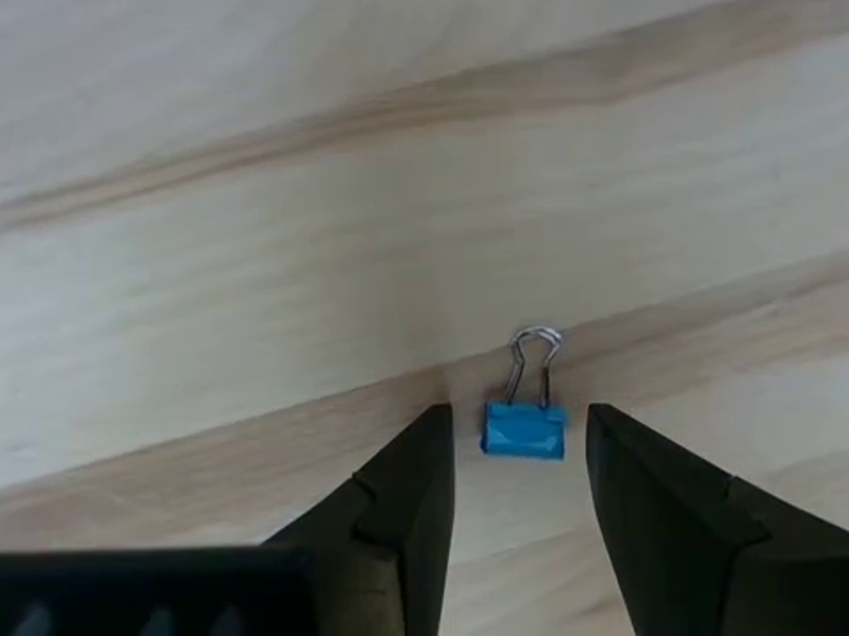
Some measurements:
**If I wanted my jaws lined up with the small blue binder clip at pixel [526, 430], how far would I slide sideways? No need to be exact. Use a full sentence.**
I need to move sideways to line up with the small blue binder clip at pixel [526, 430], and the move is 1 millimeter to the right.

